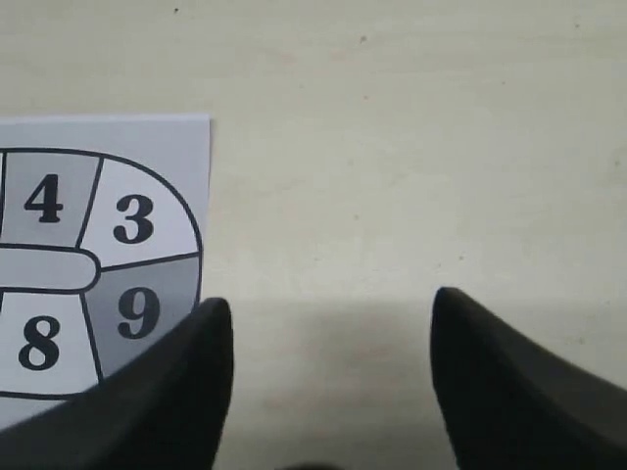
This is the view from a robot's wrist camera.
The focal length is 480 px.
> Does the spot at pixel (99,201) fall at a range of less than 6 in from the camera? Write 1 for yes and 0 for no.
0
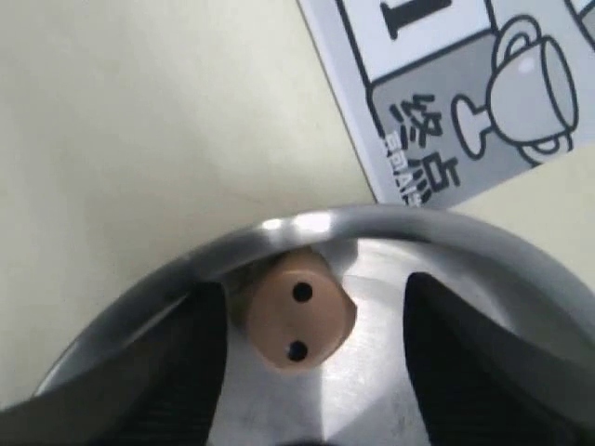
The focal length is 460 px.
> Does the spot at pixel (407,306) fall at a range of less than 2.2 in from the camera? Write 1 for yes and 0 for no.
0
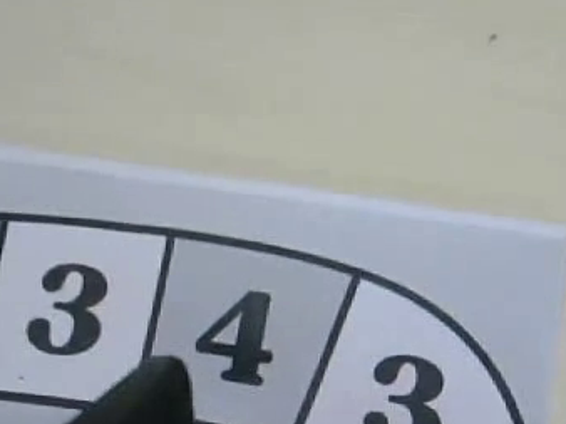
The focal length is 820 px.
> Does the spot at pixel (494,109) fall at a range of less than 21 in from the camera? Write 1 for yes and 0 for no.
1
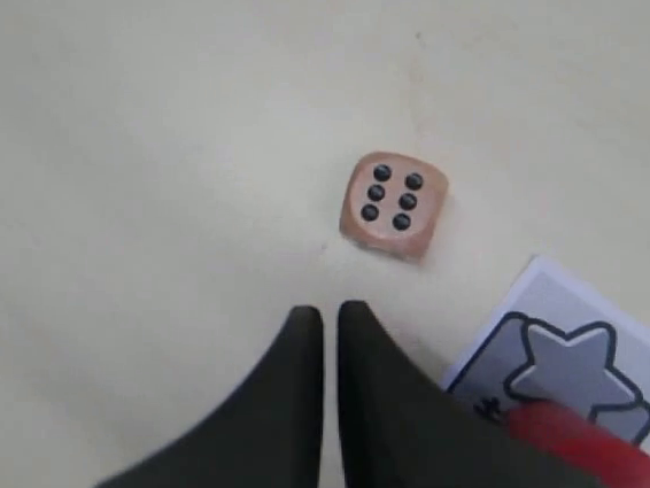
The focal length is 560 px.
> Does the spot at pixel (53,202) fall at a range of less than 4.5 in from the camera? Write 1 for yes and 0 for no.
0
